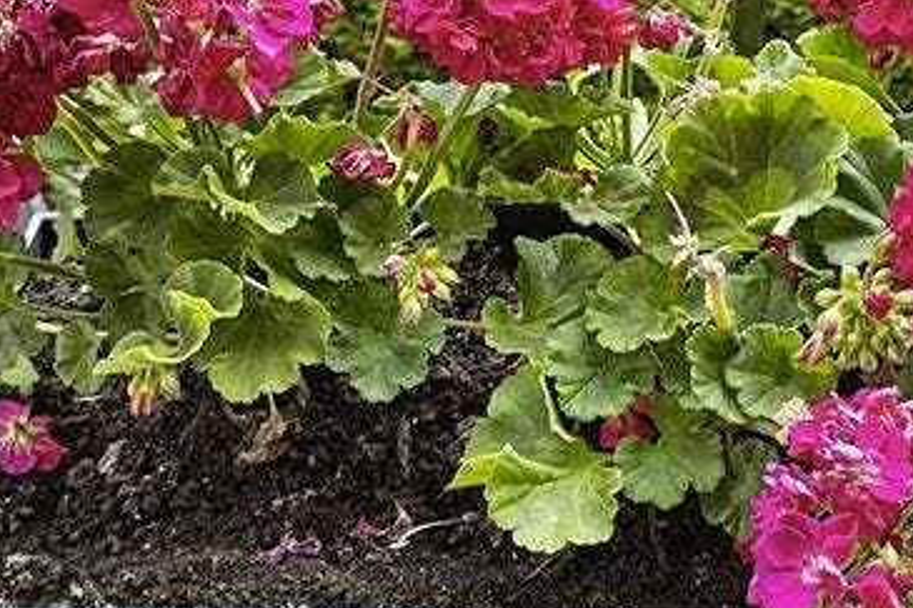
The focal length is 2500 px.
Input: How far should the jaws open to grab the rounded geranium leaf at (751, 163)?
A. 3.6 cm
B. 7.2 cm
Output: B
